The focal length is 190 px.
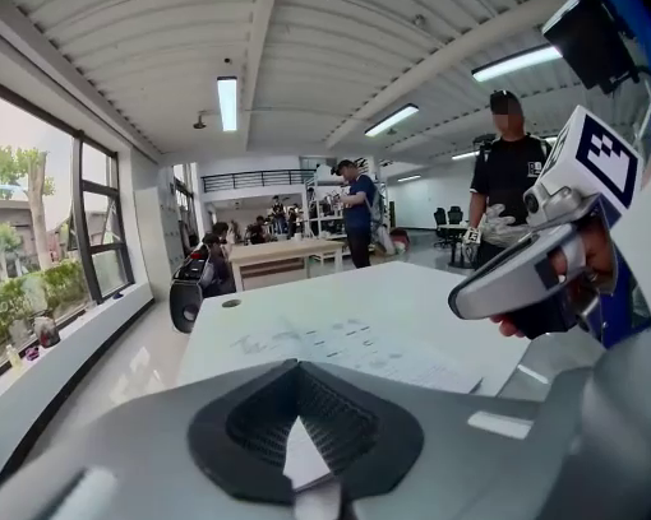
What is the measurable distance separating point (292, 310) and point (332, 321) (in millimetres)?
111

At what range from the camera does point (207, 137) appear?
116.47 inches

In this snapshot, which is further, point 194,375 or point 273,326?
point 273,326

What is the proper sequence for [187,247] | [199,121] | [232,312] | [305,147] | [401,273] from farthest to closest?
[305,147]
[187,247]
[199,121]
[401,273]
[232,312]

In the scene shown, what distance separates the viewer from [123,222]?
6.570ft

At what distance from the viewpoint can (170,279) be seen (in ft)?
8.084

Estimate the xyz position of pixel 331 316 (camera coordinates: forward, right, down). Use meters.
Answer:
(0.404, 0.014, 0.121)

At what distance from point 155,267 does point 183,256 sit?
821 millimetres

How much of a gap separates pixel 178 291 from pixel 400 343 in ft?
5.524

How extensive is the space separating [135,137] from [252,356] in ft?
12.904

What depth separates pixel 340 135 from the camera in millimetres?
3821

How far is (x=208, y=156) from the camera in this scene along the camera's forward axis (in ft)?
11.297

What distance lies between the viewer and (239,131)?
9.688 ft

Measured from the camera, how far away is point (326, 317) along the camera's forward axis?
0.397m

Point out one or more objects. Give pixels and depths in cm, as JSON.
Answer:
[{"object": "book", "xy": [360, 347], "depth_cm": 29.1}]

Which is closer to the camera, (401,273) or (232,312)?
(232,312)

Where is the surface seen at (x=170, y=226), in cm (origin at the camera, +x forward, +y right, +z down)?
(266.0, -264.3, -62.2)

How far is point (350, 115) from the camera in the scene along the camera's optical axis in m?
3.132
